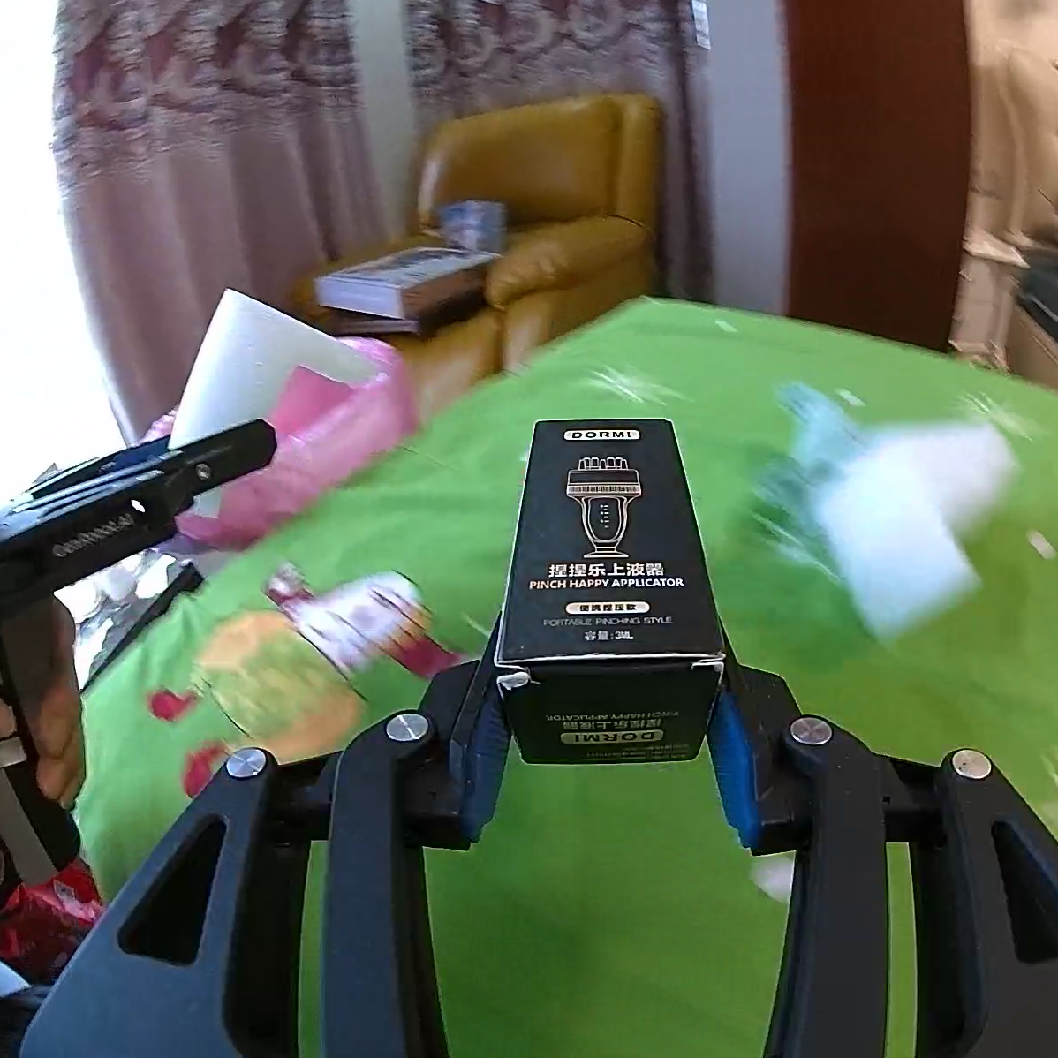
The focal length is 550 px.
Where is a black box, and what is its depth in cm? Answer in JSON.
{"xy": [609, 653], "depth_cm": 8.7}
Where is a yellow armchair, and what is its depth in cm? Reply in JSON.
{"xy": [570, 167], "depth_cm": 139.1}
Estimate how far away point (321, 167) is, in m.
1.266
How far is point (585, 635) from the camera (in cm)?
9.0
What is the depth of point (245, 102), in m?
0.956
